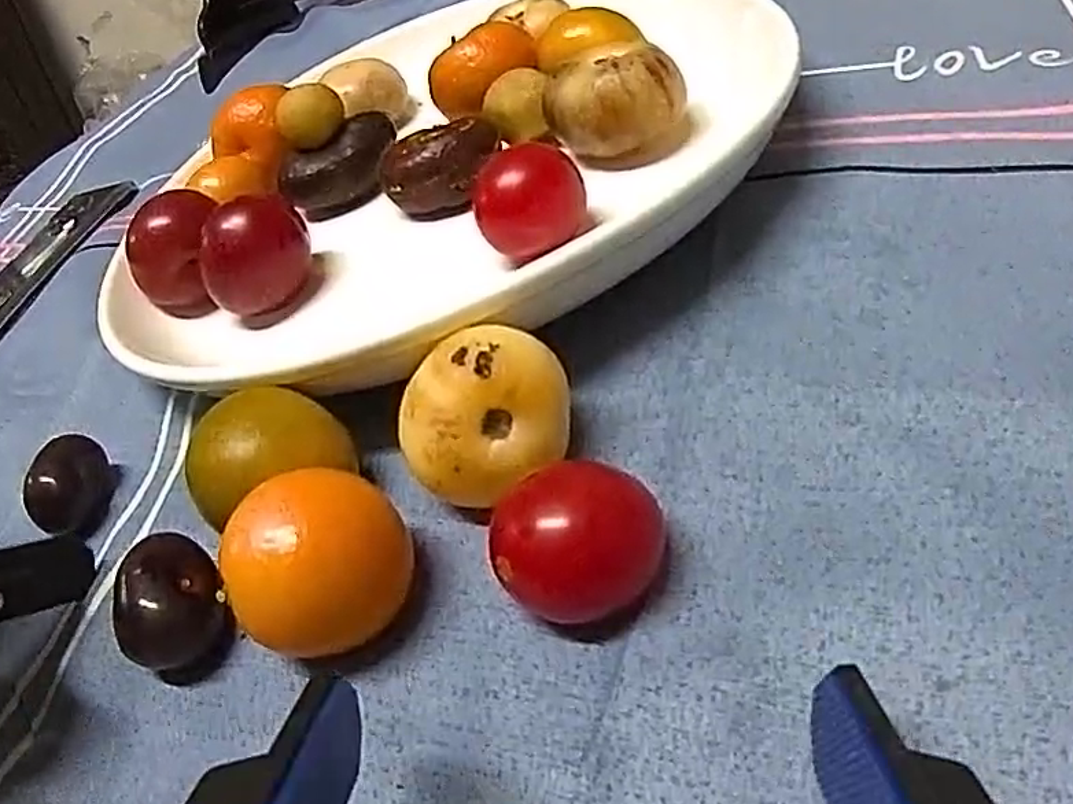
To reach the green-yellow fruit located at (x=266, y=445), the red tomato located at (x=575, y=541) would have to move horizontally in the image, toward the left.
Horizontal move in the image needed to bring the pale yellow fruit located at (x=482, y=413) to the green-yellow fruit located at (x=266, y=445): left.
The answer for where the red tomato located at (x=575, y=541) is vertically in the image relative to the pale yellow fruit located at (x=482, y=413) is down.
